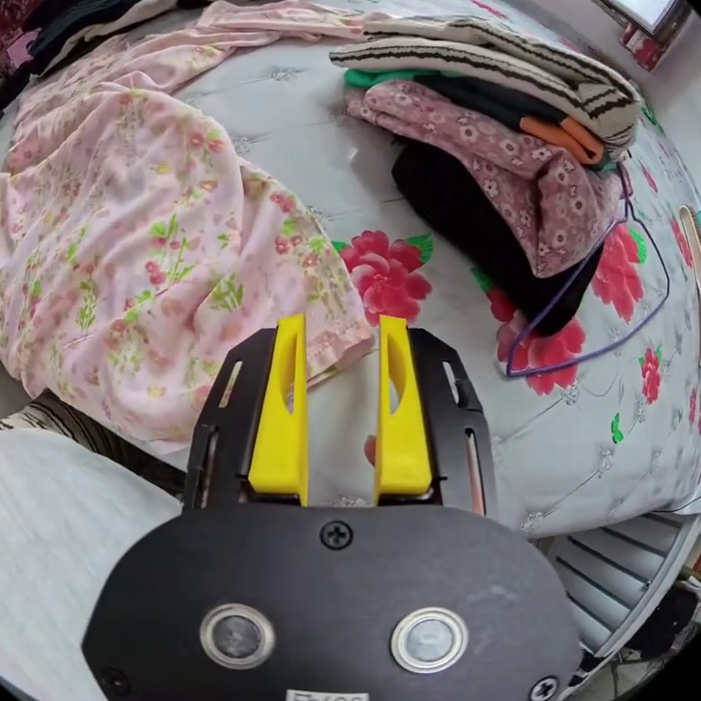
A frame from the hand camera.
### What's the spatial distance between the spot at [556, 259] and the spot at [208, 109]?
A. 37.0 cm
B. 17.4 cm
A

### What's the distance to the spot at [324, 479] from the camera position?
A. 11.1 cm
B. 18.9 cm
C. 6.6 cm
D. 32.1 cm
B

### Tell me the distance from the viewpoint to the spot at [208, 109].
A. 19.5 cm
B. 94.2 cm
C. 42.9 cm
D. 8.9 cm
A

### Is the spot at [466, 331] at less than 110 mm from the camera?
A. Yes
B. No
B

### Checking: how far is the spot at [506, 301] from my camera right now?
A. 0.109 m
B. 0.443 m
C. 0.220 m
C

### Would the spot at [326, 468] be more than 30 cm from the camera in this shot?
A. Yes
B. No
B

